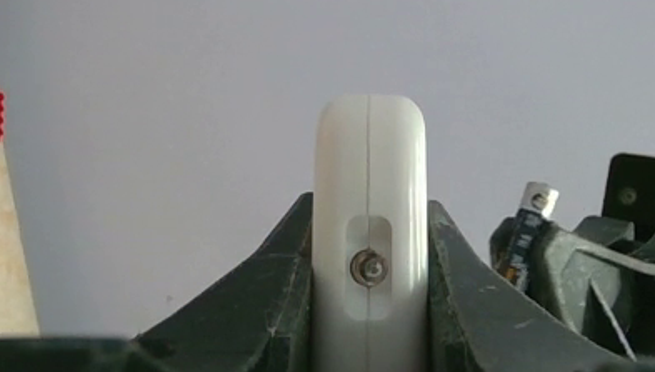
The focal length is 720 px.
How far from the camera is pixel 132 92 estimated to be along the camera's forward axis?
90.0cm

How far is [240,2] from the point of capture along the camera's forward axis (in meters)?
0.906

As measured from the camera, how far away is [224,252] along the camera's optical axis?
87.9cm

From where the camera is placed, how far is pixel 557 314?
0.718 ft

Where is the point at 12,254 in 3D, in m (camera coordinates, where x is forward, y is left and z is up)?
(0.801, 0.337, -0.072)

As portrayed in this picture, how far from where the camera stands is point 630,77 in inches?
34.61

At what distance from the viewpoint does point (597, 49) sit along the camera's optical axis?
2.900 feet

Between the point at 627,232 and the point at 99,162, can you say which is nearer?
the point at 627,232

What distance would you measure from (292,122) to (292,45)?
9.8 centimetres

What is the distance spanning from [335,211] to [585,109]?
84.1 cm

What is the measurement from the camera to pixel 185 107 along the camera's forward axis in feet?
2.941

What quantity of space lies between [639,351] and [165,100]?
731mm

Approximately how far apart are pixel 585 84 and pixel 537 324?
85.9 centimetres

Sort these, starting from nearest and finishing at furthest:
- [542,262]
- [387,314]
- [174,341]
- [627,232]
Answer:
[174,341], [387,314], [542,262], [627,232]

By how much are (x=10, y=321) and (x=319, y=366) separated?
74.6 cm

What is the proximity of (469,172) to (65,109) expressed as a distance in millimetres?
502

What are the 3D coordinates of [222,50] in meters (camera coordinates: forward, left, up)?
(0.901, 0.131, 0.170)

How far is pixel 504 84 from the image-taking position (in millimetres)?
884

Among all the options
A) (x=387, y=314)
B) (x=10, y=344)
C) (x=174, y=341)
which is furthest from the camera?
(x=387, y=314)

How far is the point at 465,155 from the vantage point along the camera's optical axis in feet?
2.883

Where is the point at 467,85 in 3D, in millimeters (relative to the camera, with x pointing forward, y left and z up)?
(886, -176, 125)

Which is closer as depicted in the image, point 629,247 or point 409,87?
point 629,247

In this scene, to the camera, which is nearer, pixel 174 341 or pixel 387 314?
pixel 174 341
